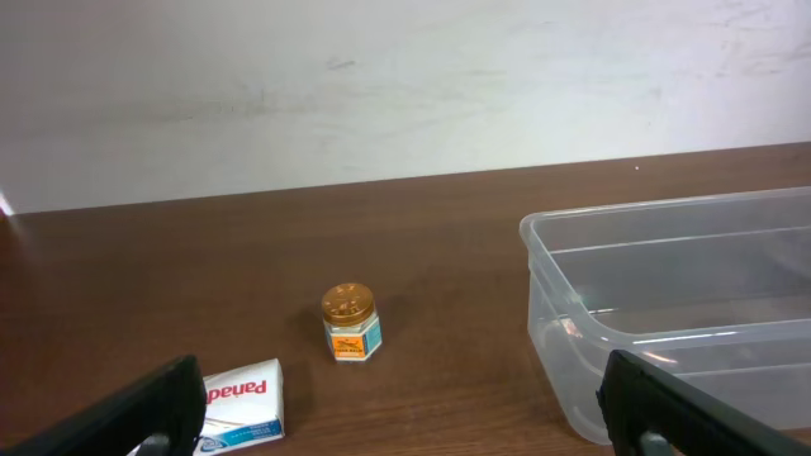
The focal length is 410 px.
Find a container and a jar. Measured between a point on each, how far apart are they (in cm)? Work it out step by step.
Container: pixel (672, 279), depth ≈ 32.5 cm
Jar: pixel (347, 302), depth ≈ 29.9 cm
Difference in the image plane ≈ 25.5 cm
Depth difference = 32.5 − 29.9 = 2.6 cm
Distance = √(difference in the image plane² + depth difference²) = √(25.5² + 2.6²) = 25.6 cm
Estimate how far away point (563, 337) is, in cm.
24.1
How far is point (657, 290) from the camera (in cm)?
33.1
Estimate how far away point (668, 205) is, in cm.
29.2
